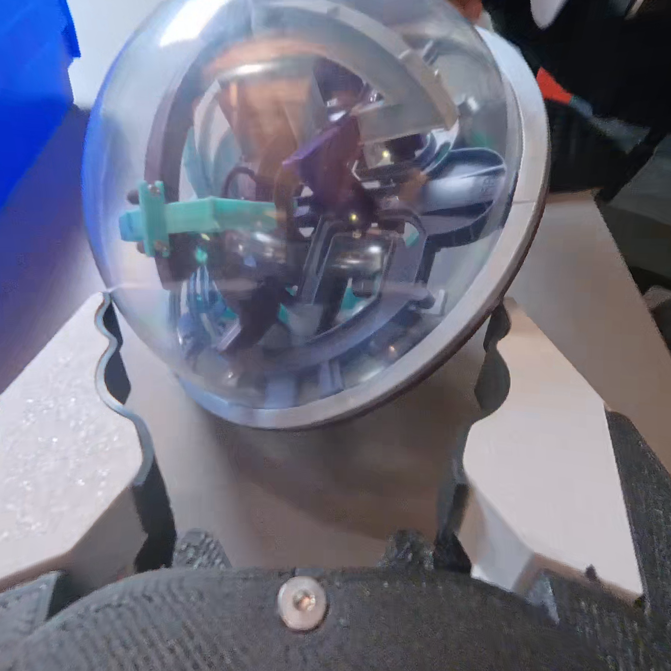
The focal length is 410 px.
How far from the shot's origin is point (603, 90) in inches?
12.68

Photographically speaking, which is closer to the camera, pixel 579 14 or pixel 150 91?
pixel 150 91

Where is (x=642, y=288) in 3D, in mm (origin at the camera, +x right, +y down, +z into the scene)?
(315, -51, 450)

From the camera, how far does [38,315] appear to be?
201 mm

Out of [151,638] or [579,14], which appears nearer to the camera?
[151,638]

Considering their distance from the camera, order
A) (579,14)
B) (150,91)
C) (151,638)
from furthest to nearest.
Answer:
(579,14)
(150,91)
(151,638)

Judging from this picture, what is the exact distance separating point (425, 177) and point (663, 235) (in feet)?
1.618

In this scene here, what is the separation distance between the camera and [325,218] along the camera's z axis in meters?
0.104

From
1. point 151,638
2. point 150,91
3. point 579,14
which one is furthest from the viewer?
point 579,14

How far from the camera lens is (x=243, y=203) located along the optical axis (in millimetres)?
101

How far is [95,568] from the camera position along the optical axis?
60 millimetres

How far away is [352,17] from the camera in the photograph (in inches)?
4.03

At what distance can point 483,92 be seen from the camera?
0.109 meters

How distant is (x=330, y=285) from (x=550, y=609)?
0.247ft

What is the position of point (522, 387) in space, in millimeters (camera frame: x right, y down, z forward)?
(40, 11, 92)

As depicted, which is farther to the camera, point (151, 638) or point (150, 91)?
point (150, 91)

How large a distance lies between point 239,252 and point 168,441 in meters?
0.114

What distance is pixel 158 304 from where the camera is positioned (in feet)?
0.362

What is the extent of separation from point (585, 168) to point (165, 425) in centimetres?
38.4

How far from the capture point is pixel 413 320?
106mm

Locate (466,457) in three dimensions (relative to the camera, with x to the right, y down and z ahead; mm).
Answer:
(23, 21, 76)

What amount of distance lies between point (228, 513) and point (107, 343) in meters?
0.102

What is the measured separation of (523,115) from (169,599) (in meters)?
0.131
